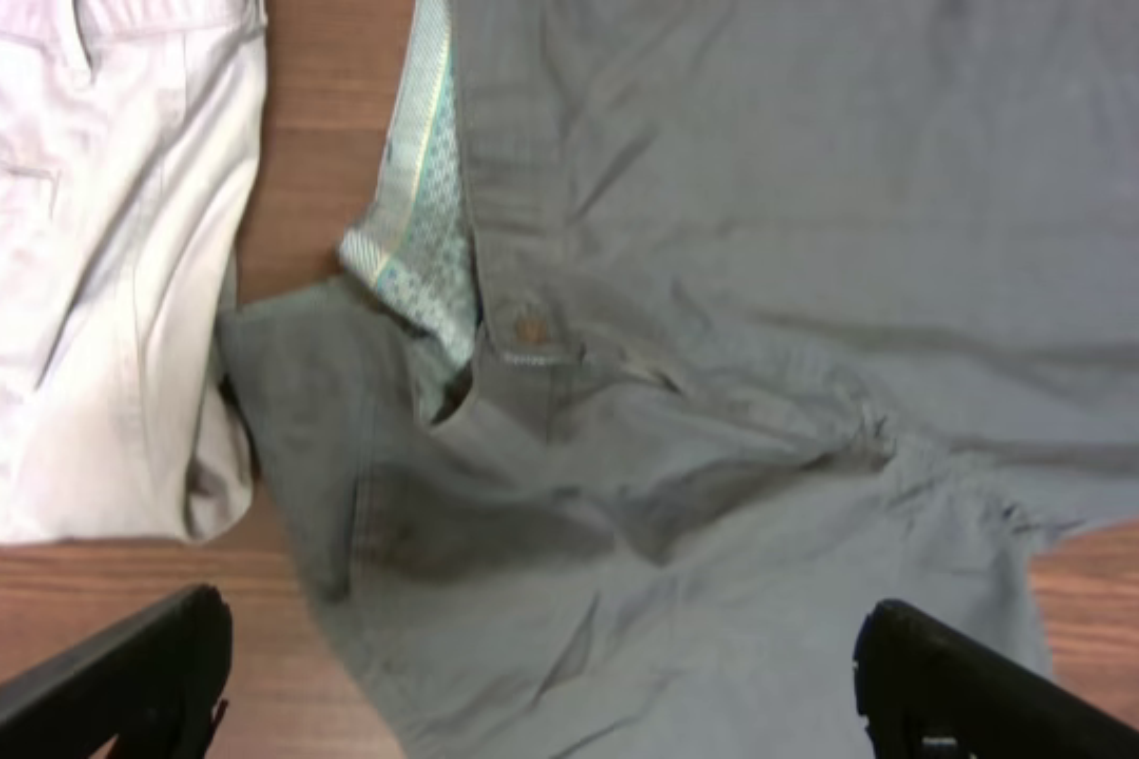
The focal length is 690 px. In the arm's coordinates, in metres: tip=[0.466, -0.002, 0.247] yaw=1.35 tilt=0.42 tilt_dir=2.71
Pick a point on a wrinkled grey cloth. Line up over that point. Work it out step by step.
Wrinkled grey cloth: pixel (844, 213)
Where the gripper would land: (498, 425)
Offset right in the picture ≈ 0.178 m
Offset up in the picture ≈ 0.111 m
Picture right, in the arm's axes = (cos(yaw), sin(yaw)) = (cos(1.35), sin(1.35)) = (0.219, 0.976)
Picture up, in the arm's axes = (-sin(yaw), cos(yaw)) = (-0.976, 0.219)
Move = offset right · picture right + offset up · picture up = 0.178 · (0.219, 0.976) + 0.111 · (-0.976, 0.219) = (-0.069, 0.198) m
New position = tip + move = (0.466, -0.002) + (-0.069, 0.198) = (0.397, 0.196) m
Distance to move = √((-0.069)² + 0.198²) = 0.210 m
Lined up before moving (within 0.02 m)? 0.210 ≥ 0.02, so no
